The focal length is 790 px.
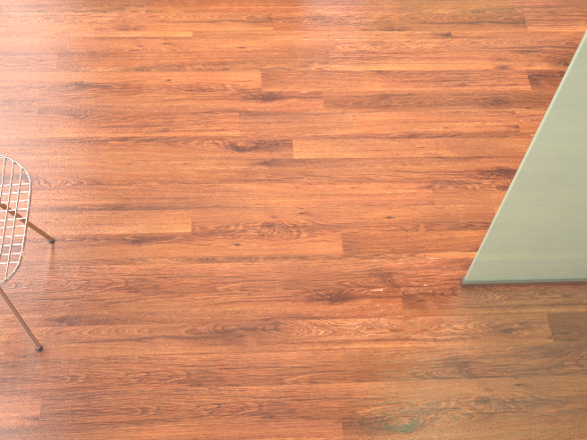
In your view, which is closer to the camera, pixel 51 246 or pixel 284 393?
pixel 284 393

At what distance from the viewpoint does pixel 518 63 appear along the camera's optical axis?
12.1 feet

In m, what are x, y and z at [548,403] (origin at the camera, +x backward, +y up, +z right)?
(-2.73, -0.64, 0.89)

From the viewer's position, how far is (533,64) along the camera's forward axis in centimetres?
368

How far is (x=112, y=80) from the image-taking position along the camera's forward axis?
3460 mm

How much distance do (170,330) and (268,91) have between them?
1.22 m

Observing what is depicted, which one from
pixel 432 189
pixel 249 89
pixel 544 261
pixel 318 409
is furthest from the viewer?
pixel 249 89

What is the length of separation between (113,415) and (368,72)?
189cm

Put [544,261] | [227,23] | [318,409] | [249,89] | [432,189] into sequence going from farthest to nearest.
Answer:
[227,23] > [249,89] > [432,189] > [544,261] > [318,409]

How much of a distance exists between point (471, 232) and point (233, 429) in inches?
48.4

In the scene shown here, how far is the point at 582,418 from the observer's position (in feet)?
8.89

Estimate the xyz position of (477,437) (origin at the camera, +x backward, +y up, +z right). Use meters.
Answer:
(-2.65, -0.74, 0.62)

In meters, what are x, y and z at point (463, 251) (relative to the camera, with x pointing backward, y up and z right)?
(-3.07, -0.12, 0.66)

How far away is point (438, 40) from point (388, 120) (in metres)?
0.57

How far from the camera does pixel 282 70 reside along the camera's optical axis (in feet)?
11.7

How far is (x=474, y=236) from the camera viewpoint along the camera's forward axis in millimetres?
3112

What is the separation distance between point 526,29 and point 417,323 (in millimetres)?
1718

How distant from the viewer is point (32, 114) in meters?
3.32

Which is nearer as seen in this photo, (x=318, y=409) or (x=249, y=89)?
(x=318, y=409)

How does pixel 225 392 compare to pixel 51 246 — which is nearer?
pixel 225 392

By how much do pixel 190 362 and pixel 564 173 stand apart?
4.54ft

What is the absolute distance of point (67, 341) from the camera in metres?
2.75

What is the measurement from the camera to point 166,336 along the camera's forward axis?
278 centimetres
